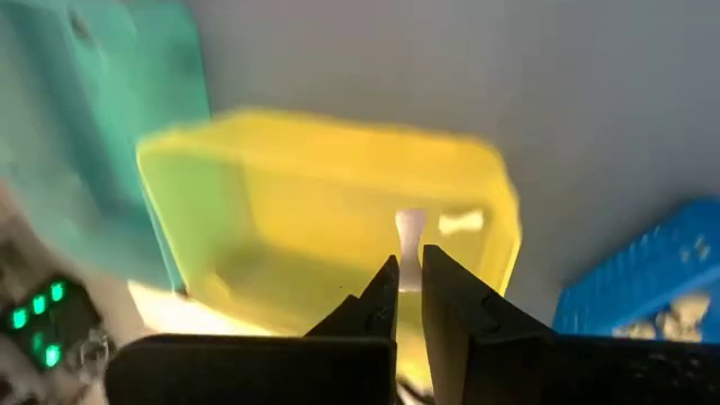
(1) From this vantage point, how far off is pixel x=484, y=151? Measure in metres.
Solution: approx. 0.183 m
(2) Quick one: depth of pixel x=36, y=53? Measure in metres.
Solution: approx. 0.238 m
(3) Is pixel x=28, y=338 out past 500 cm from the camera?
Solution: no
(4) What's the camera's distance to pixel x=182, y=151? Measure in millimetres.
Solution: approx. 200 mm
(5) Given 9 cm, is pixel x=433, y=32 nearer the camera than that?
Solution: no
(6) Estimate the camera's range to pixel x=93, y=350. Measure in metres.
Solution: approx. 2.996 m
